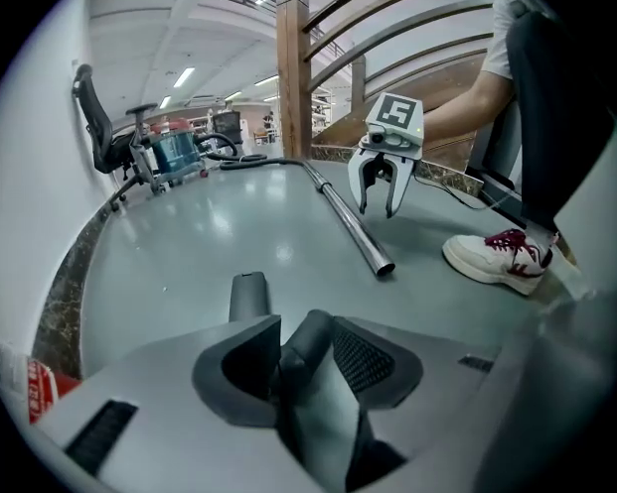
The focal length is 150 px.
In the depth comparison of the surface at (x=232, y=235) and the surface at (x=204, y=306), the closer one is the surface at (x=204, y=306).
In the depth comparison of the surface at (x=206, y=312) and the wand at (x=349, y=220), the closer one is the surface at (x=206, y=312).
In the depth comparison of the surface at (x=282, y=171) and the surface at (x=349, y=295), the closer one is the surface at (x=349, y=295).
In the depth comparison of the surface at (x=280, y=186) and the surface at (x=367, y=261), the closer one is the surface at (x=367, y=261).
